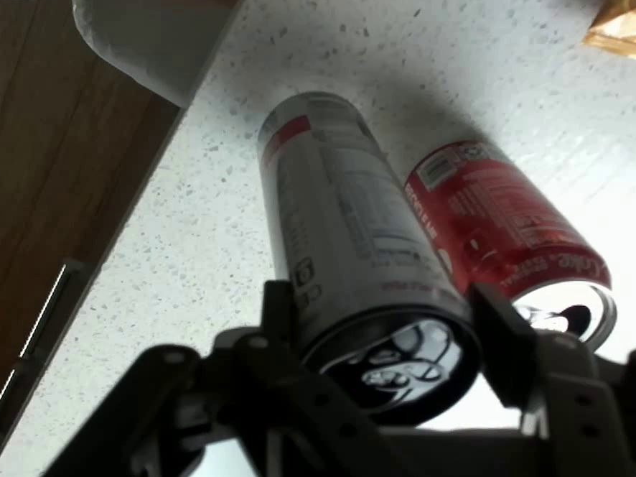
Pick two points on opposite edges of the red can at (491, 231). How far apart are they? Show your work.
Physical span ≈ 12.5 cm
Edges: (423, 159), (599, 346)
Span in the image = √((599 − 423)² + (346 − 159)²) = 257 px
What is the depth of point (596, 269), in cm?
20.6
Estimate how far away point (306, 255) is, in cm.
16.1
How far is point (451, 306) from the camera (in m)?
0.140
